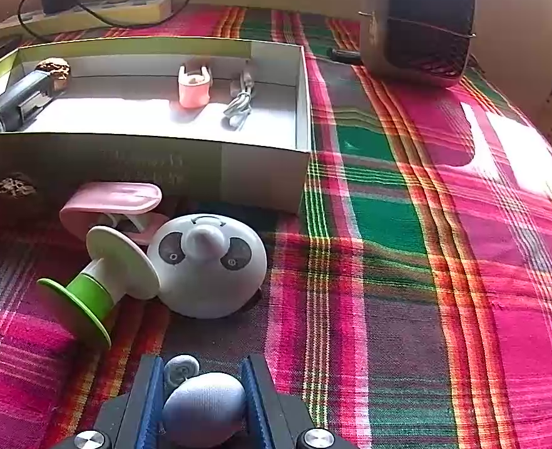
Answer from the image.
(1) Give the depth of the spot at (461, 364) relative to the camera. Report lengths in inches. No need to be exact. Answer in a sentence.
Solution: The estimated depth of the spot at (461, 364) from the camera is 5 inches.
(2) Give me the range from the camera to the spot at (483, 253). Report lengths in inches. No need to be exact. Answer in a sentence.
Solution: In this image, the depth of the spot at (483, 253) is roughly 7 inches.
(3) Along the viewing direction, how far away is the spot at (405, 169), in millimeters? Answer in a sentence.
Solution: In camera coordinates, the spot at (405, 169) has a depth of 231 millimeters.
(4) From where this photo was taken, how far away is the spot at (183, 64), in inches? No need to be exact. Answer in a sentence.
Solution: The z-distance from the camera to the spot at (183, 64) is 11 inches.
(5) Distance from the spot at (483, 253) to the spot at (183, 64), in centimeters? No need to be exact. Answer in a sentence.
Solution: A straight line from the spot at (183, 64) to the spot at (483, 253) would be 24 centimeters long.
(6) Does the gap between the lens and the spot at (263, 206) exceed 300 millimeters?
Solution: no
